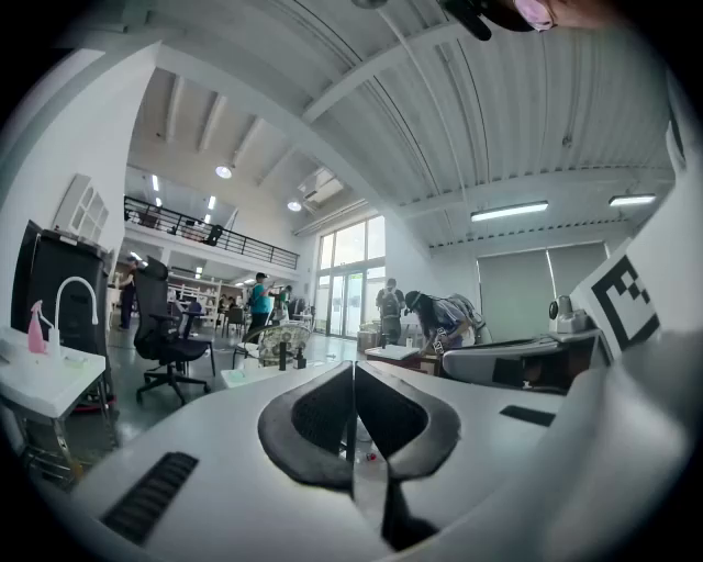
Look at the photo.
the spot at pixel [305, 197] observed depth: 4.95m
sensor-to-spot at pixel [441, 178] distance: 1.86m
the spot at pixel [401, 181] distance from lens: 2.03m
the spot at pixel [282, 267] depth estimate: 6.30m
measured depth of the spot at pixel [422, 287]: 3.99m
